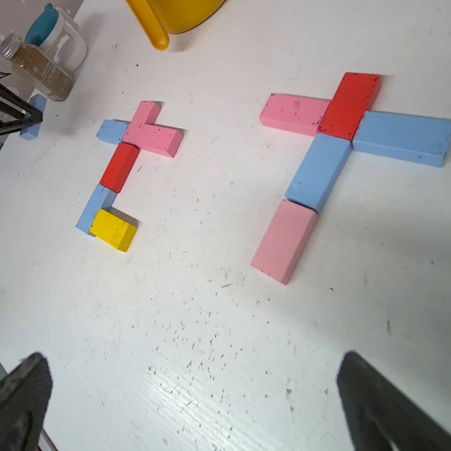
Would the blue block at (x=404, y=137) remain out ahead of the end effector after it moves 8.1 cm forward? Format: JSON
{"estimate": true}
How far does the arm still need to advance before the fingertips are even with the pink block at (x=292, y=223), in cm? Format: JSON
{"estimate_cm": 14.3}
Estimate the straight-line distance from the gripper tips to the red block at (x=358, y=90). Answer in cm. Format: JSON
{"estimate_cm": 25.1}
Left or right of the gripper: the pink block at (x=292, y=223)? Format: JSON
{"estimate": "right"}
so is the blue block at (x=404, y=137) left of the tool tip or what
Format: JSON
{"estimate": false}
